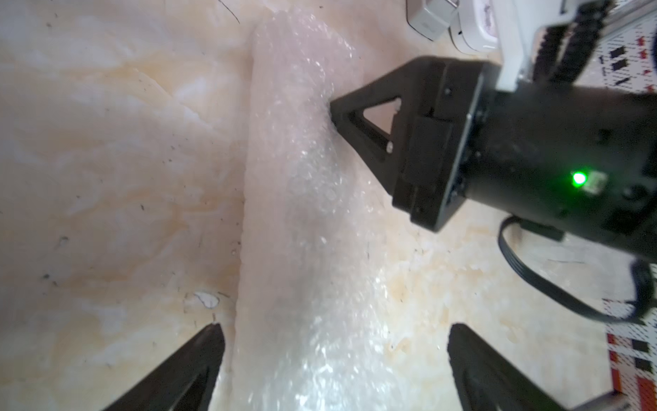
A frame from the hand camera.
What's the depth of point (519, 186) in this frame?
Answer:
98 mm from the camera.
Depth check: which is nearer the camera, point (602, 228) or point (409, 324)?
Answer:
Point (602, 228), it seems.
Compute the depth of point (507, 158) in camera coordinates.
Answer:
Roughly 98 mm from the viewpoint.
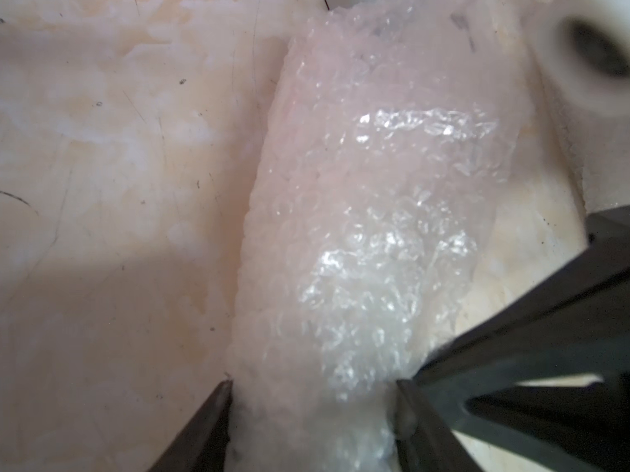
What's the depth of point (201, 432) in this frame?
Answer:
70 mm from the camera.
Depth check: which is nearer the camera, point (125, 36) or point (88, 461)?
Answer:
Point (88, 461), it seems.
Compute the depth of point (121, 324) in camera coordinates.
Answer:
Roughly 116 mm from the viewpoint.
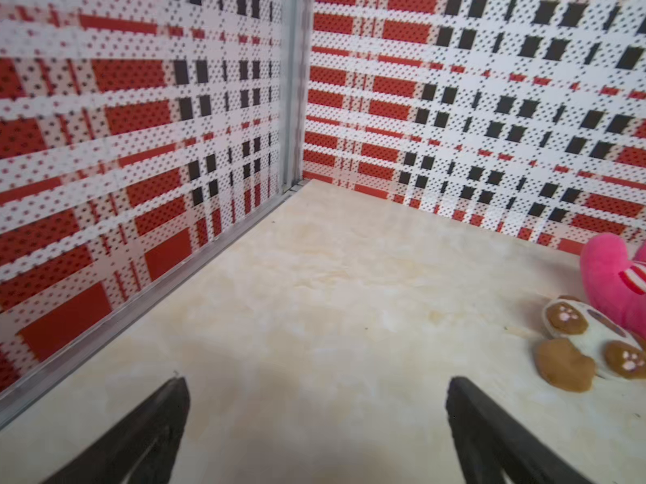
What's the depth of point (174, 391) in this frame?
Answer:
87 mm from the camera.
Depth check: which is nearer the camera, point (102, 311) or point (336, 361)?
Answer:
Point (336, 361), it seems.
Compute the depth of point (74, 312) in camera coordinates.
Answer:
Roughly 247 mm from the viewpoint.
